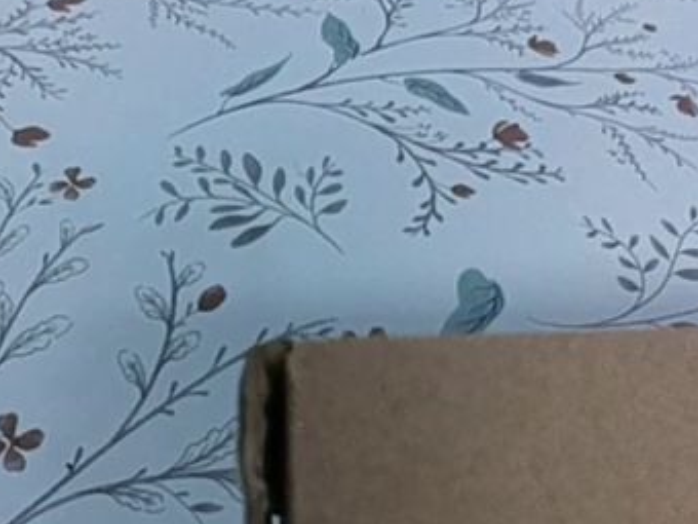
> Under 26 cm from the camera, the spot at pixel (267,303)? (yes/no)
Yes.
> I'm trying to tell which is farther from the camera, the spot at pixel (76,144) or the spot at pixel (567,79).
The spot at pixel (567,79).
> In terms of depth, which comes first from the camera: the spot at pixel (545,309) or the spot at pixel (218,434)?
The spot at pixel (218,434).
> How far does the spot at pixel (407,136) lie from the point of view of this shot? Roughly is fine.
20 cm.
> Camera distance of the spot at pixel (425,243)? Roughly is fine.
18 cm.
